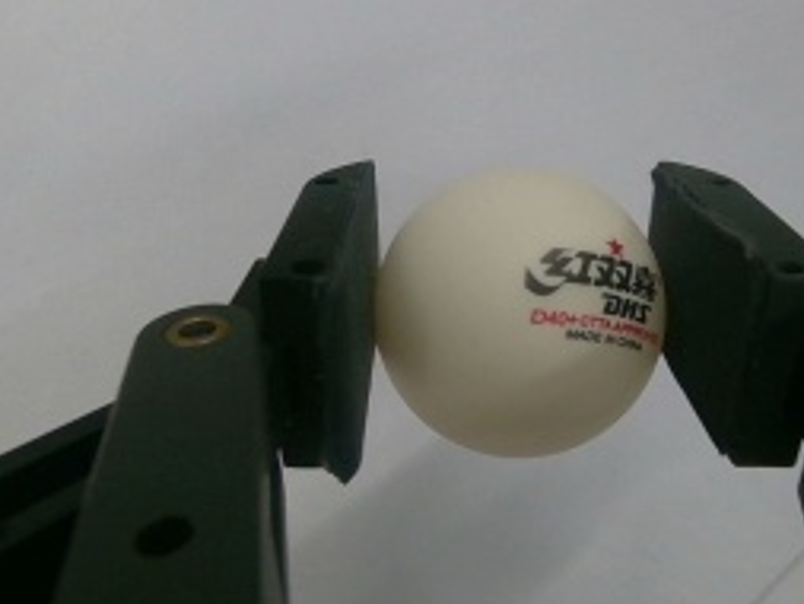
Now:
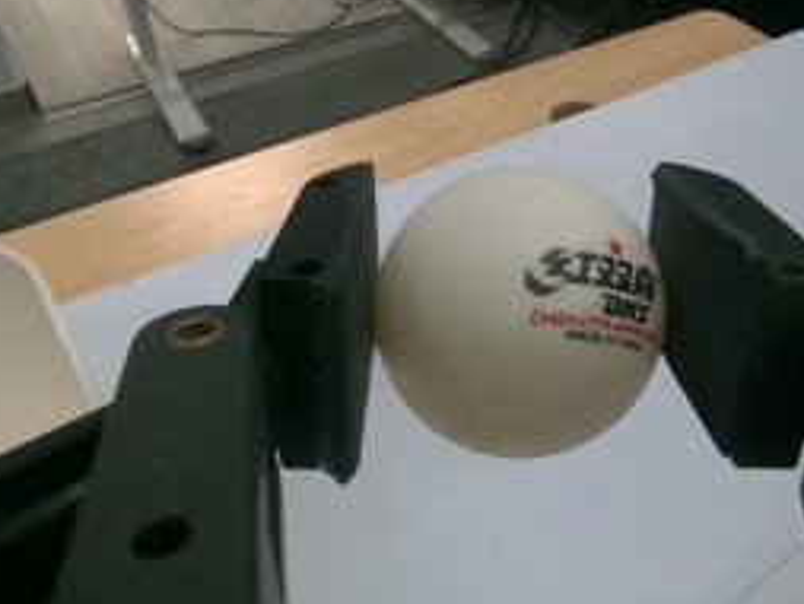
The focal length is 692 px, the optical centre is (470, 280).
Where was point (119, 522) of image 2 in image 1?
on the gripper
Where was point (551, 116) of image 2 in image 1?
out of view
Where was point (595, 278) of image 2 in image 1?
moved
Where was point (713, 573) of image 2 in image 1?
[725, 541]
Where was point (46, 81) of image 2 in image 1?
out of view
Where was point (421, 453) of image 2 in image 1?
hidden
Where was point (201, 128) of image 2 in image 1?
out of view
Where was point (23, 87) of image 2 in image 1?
out of view
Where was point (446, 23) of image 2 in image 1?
out of view
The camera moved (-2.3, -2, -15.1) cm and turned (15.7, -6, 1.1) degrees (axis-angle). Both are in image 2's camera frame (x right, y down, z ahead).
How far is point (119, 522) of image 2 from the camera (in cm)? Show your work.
In image 1: it moves with the camera, so can't triangulate
Depth by eye ≈ 5.4 cm
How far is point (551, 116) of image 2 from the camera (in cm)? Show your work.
In image 1: out of view, so can't triangulate
Depth by eye ≈ 55.0 cm
